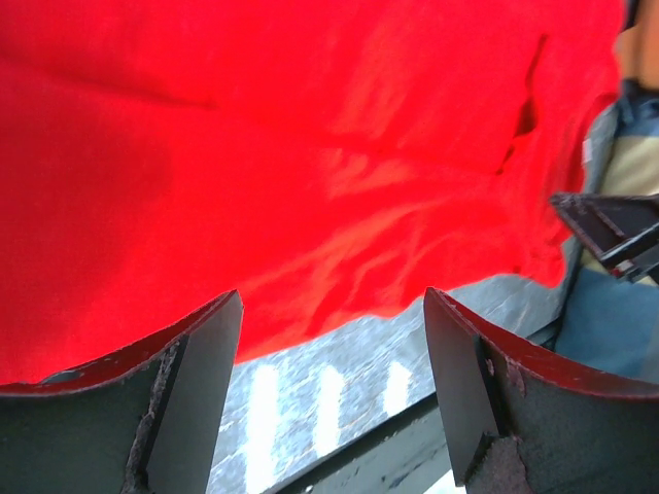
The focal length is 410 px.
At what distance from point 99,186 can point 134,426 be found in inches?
4.18

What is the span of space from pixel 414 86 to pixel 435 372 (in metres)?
0.182

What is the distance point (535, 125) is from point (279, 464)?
359 mm

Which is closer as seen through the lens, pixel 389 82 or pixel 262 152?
pixel 262 152

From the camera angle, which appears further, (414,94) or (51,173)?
(414,94)

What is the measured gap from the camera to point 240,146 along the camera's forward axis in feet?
0.591

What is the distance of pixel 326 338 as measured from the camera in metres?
0.263

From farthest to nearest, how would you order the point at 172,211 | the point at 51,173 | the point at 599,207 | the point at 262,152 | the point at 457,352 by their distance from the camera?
the point at 599,207 > the point at 262,152 > the point at 172,211 > the point at 51,173 > the point at 457,352

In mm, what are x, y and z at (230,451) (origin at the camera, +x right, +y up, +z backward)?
(-61, -117, -232)

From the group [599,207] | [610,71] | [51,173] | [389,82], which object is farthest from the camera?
[610,71]

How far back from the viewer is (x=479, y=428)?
0.298 feet

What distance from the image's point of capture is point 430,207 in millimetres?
286

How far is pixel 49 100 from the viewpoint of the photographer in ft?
0.427

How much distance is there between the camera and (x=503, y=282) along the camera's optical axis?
44.3 cm

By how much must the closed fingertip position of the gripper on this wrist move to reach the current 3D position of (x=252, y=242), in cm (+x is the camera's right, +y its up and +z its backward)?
(-3.9, 2.2, -4.8)

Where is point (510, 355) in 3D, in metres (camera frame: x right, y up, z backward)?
(0.036, -0.022, -0.083)

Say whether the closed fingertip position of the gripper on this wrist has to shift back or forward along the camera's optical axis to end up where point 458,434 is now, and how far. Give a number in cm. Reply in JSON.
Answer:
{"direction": "back", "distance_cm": 4.2}

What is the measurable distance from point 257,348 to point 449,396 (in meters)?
0.128

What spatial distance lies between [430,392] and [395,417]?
0.171ft

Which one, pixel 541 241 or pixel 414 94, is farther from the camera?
pixel 541 241

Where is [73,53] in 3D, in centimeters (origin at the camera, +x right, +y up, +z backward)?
(-8.6, 6.4, -13.1)

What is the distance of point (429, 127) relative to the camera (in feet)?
0.882

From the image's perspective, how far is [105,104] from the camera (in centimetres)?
14.1

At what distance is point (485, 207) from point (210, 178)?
0.250 m

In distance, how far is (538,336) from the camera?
594mm

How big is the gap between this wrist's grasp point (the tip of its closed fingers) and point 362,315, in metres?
0.120

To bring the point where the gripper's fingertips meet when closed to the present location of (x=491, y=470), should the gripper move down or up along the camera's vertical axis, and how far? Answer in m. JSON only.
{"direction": "down", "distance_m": 0.028}
